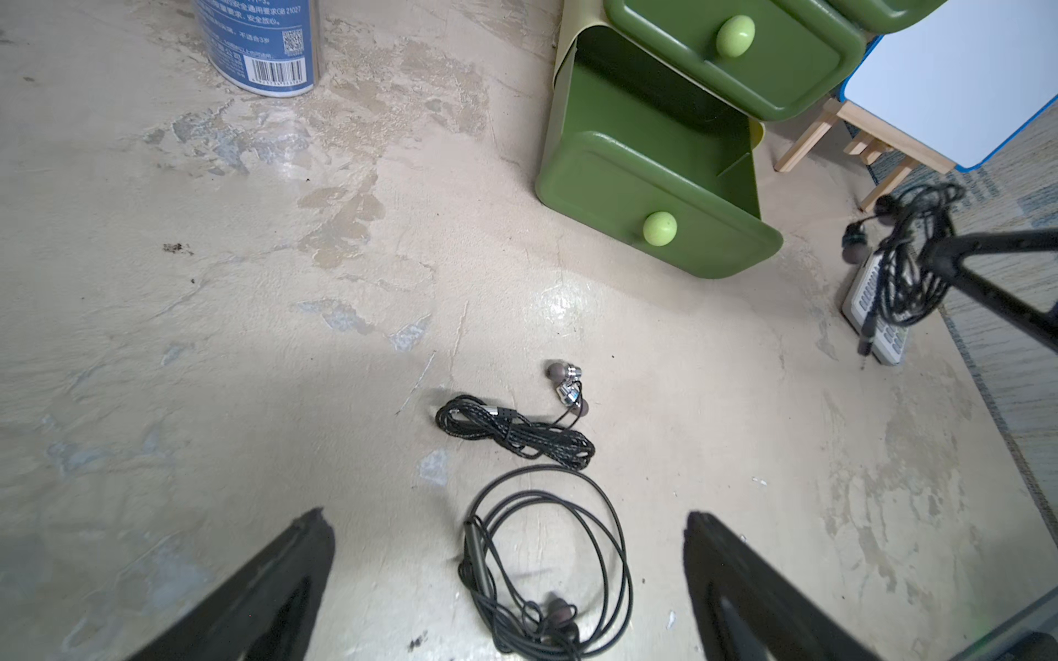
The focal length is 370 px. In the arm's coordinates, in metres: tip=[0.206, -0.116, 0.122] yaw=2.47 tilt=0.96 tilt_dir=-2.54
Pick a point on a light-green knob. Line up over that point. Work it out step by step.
Light-green knob: pixel (659, 228)
Going straight down, the gripper lands at: (427, 518)
Error right in the picture ≈ 0.142 m
Error up in the picture ≈ 0.178 m
Picture right, in the arm's axes = (cos(yaw), sin(yaw)) = (cos(2.47), sin(2.47)) = (-0.783, 0.622)
Picture up, in the arm's axes = (-sin(yaw), cos(yaw)) = (-0.622, -0.783)
Move = error right × picture right + error up × picture up = 0.142 × (-0.783, 0.622) + 0.178 × (-0.622, -0.783) = (-0.222, -0.051) m
New position = tip + move = (0.206, -0.116) + (-0.222, -0.051) = (-0.016, -0.167) m
Distance to move = √((-0.222)² + (-0.051)²) = 0.228 m
Lined up to begin with (within 0.02 m)? 0.228 ≥ 0.02, so no
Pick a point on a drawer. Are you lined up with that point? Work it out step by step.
Drawer: pixel (802, 53)
Going straight down, the gripper lands at: (427, 518)
Error right in the picture ≈ 0.211 m
Error up in the picture ≈ 0.278 m
Picture right, in the arm's axes = (cos(yaw), sin(yaw)) = (cos(2.47), sin(2.47)) = (-0.783, 0.622)
Picture up, in the arm's axes = (-sin(yaw), cos(yaw)) = (-0.622, -0.783)
Move = error right × picture right + error up × picture up = 0.211 × (-0.783, 0.622) + 0.278 × (-0.622, -0.783) = (-0.338, -0.086) m
New position = tip + move = (0.206, -0.116) + (-0.338, -0.086) = (-0.132, -0.202) m
Distance to move = √((-0.338)² + (-0.086)²) = 0.349 m
Lined up (within 0.02 m)? 0.349 ≥ 0.02, so no
